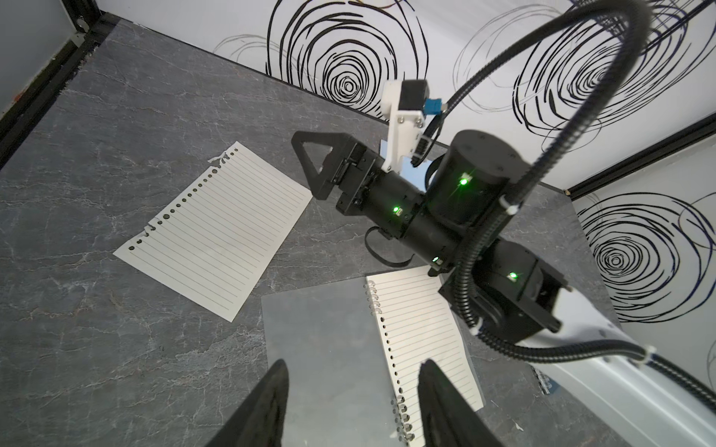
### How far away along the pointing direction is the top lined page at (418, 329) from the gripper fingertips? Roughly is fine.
About 21 cm.

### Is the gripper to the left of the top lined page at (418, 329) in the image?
yes

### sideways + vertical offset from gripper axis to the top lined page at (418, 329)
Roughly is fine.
Right: 10 cm, down: 22 cm.

